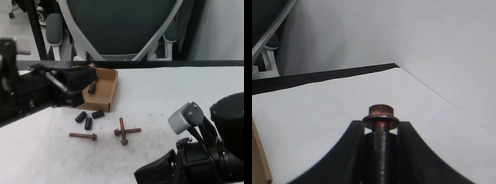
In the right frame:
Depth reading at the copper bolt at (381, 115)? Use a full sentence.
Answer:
By my estimate, the copper bolt at (381, 115) is 0.112 meters from the camera.
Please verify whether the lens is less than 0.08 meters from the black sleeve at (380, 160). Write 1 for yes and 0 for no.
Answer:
0
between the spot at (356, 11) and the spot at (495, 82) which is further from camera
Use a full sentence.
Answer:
Of the spot at (356, 11) and the spot at (495, 82), the one with the larger depth is the spot at (356, 11).
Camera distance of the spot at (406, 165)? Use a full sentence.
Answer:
Along the camera's viewing axis, the spot at (406, 165) is 0.094 meters out.
